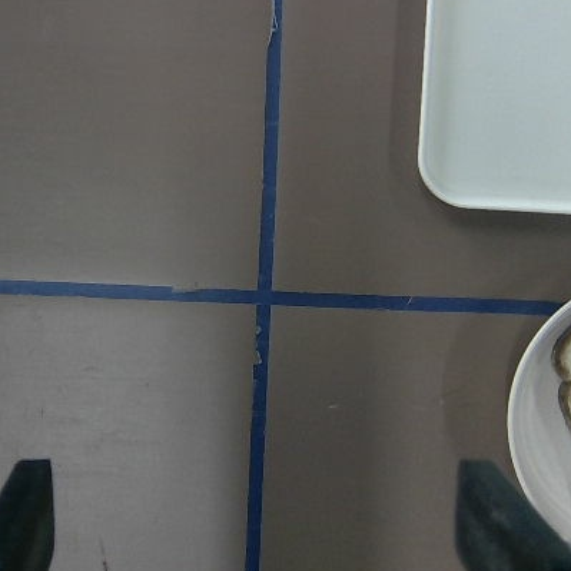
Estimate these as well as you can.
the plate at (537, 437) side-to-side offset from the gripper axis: Right by 22.1 cm.
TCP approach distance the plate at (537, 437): 28.4 cm.
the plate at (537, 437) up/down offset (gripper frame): Down by 11.0 cm.
